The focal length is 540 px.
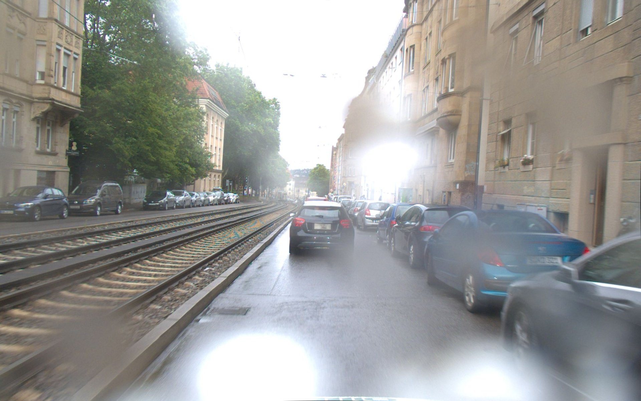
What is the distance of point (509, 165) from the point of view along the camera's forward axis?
19.3 metres

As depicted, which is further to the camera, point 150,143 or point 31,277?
point 150,143

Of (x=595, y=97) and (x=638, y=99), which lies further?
(x=595, y=97)

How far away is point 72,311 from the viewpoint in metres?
7.04

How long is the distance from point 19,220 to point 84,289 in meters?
18.8

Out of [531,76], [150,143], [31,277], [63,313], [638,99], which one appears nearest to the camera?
[63,313]

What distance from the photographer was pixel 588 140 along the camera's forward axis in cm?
1333

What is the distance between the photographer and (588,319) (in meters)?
3.82

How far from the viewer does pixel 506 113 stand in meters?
19.8

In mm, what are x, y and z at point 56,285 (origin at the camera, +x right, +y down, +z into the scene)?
(-3957, 1233, 7927)

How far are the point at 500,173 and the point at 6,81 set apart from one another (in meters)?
24.5

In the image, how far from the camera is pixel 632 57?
12.0m

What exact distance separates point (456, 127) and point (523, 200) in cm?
993

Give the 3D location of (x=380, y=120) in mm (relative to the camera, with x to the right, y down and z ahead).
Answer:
(6176, -8250, 60530)

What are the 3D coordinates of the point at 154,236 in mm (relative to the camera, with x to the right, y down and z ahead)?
(-5693, 1242, 17873)

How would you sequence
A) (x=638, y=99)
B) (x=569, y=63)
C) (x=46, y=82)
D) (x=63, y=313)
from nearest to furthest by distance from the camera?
(x=63, y=313) < (x=638, y=99) < (x=569, y=63) < (x=46, y=82)

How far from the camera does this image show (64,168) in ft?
113

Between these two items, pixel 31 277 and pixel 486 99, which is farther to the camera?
pixel 486 99

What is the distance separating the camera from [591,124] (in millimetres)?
13645

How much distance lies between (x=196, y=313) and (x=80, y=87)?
3152cm

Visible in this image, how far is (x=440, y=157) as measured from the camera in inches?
1186

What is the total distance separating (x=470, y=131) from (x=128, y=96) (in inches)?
906

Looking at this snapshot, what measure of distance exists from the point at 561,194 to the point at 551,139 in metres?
1.75
